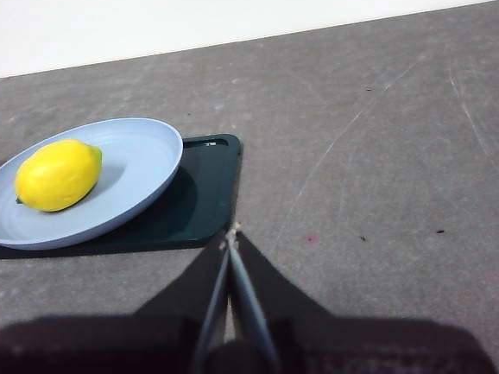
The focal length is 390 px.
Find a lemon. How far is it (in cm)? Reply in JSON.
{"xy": [60, 173], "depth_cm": 33.4}
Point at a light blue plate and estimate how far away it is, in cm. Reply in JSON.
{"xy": [141, 148], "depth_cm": 41.7}
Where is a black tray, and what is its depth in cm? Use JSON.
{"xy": [194, 209], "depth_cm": 33.7}
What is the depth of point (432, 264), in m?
0.253
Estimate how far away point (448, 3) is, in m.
0.686
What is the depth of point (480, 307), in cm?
22.4
